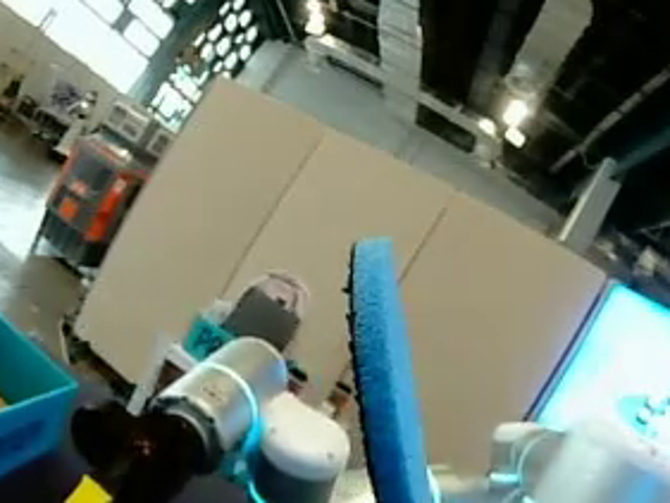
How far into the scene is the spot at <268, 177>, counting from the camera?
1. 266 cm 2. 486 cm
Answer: 1
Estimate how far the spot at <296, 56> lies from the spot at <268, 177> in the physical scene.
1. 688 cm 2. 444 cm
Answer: 1
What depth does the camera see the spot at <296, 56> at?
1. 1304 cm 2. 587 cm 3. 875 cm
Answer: 3
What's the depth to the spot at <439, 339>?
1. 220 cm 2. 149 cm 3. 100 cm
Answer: 1
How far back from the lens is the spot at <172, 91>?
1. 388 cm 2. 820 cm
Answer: 2
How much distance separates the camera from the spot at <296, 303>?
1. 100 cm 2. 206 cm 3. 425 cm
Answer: 2
